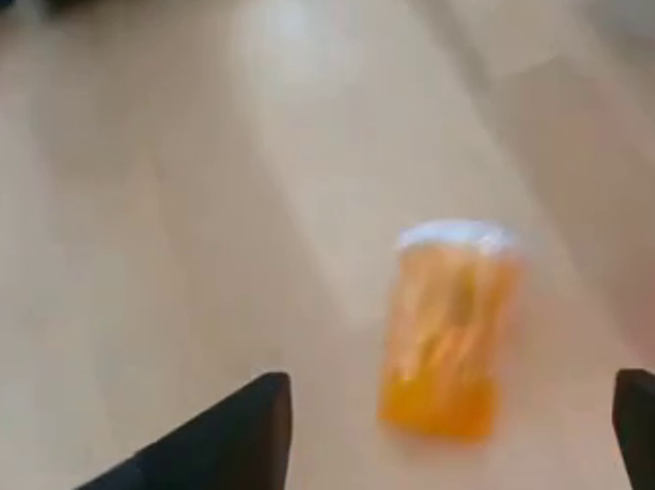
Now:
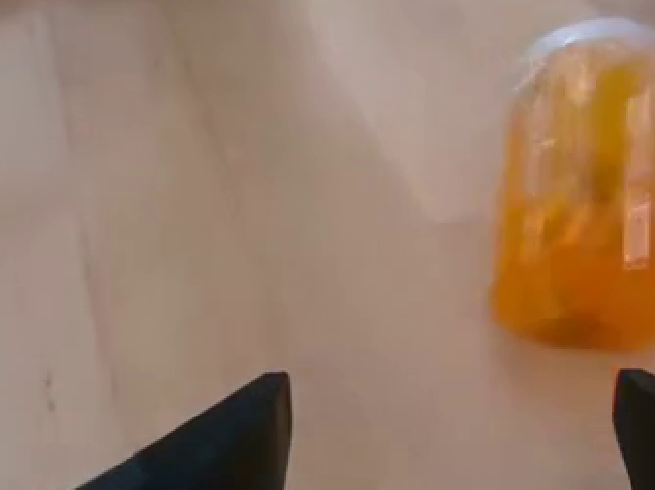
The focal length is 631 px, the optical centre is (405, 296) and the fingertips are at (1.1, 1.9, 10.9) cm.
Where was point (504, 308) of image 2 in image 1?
[390, 406]
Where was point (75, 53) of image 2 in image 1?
[58, 140]
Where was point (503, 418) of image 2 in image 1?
out of view
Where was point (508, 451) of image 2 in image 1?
out of view
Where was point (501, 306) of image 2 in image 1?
[388, 404]
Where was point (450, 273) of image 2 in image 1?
[356, 374]
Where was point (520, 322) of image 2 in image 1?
[401, 417]
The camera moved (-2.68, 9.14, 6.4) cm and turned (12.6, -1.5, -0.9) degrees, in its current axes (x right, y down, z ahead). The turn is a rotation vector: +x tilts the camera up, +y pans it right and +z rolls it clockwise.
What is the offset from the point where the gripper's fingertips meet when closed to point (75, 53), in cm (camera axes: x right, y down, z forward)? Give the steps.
In image 1: (58, 140)
Lens distortion: small
Without the rotation = (58, 140) rotated by (-12.6, 1.5, 0.9) degrees = (90, 278)
Shift in y = 278 − 53 = 225 px
Pixels from centre = 278 − 296 = -18 px
Depth = (focal length × move down − pixels from centre × move ahead) ÷ shift = (631 × 9.14 − (-18) × 6.4) ÷ 225 = (5767.34 − (-115.2)) ÷ 225 = 5882.54 ÷ 225 = 26.1 cm
Right of the camera ≈ -13.8 cm
Down from the camera ≈ -10.1 cm
Offset = (right, down, depth) − fingertips = (-13.8, -10.1, 26.1) − (1.1, 1.9, 10.9) = (-14.9, -12.0, 15.2) cm
Between the fingers? no
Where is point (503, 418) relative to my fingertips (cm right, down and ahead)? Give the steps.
In image 1: out of view, so can't triangulate
Estimated depth ≈ 15.1 cm
Right of the camera = (x − centre x) × depth ÷ focal length = (503 − 405) × 15.1 ÷ 631 = 2.3 cm
Down from the camera = (y − centre y) × depth ÷ focal length = (418 − 296) × 15.1 ÷ 631 = 2.9 cm
Offset = (right, down, depth) − fingertips = (2.3, 2.9, 15.1) − (1.1, 1.9, 10.9) = (1.2, 1.0, 4.2) cm
Between the fingers? no
